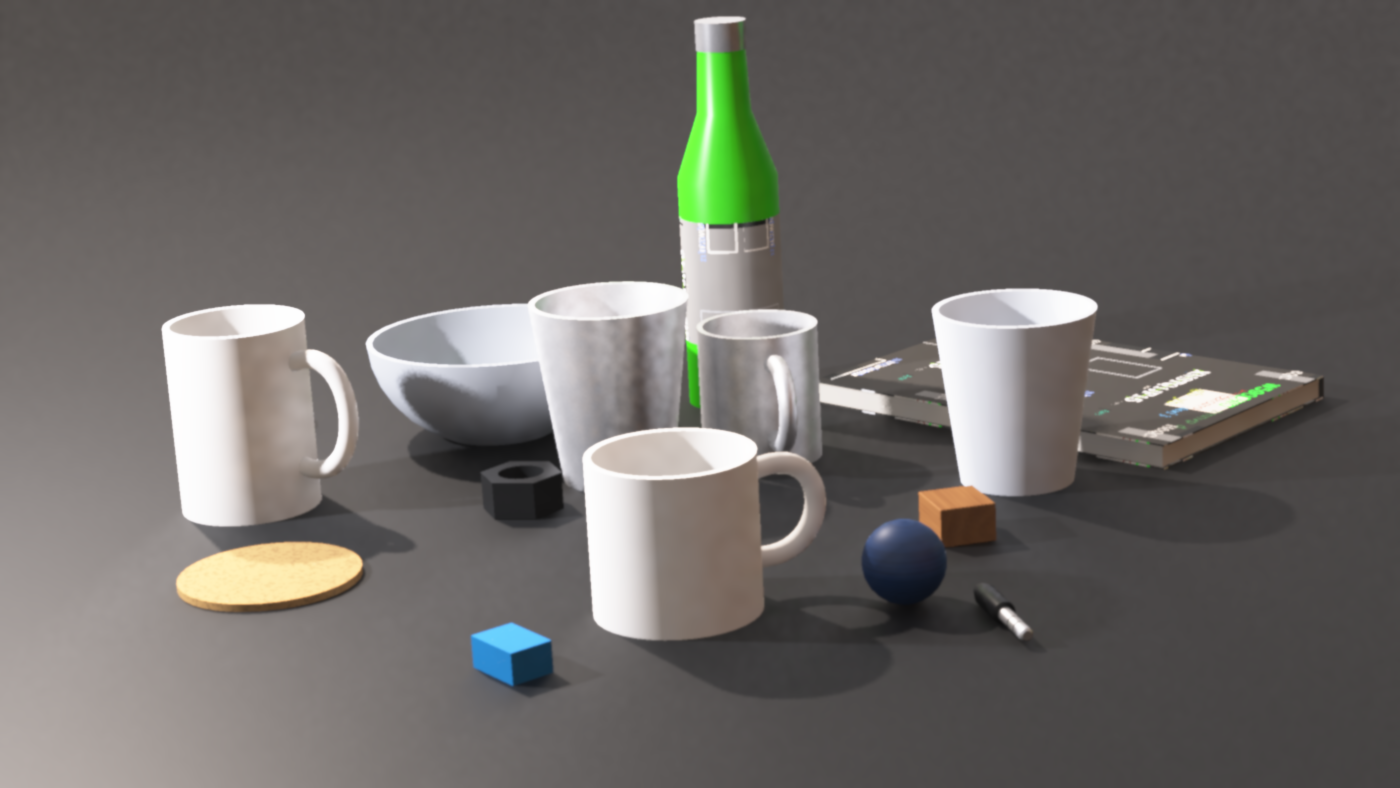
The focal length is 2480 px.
**Question:** The mug at column 250, row 414 — depth, in feet? Return JSON.
**Answer:** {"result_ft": 4.3}

**Question:** I need to know which of the cup at column 1016, row 385 and the block at column 512, row 654 is farther from the camera. Return JSON.
**Answer:** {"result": "cup"}

**Question:** Which is the more faraway one, the ball at column 904, row 561 or the point at column 475, row 241? Return JSON.
**Answer:** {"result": "point at column 475, row 241"}

**Question:** Estimate, in the real 3D scene, the distance from the block at column 512, row 654 to the point at column 384, row 347. (in feet) Return JSON.
**Answer:** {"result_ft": 1.4}

